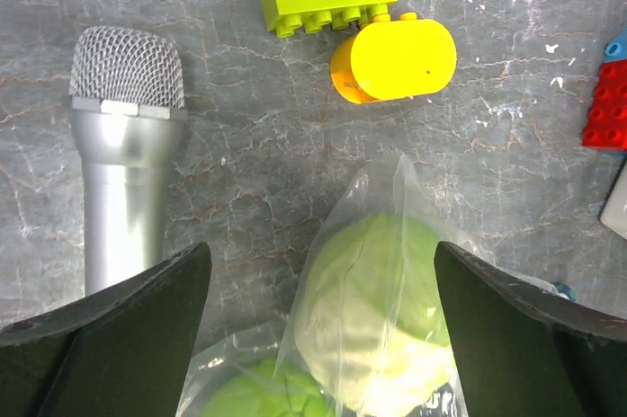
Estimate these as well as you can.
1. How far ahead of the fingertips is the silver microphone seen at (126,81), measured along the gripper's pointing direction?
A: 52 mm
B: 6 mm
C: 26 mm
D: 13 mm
A
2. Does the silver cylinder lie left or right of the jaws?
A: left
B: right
A
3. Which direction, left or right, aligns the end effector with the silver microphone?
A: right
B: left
B
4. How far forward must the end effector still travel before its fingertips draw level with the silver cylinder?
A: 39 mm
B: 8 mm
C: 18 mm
A
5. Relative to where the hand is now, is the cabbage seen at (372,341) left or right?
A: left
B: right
B
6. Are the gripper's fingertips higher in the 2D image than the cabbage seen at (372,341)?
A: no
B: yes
B
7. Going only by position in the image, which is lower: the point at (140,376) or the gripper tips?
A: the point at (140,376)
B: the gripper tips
A
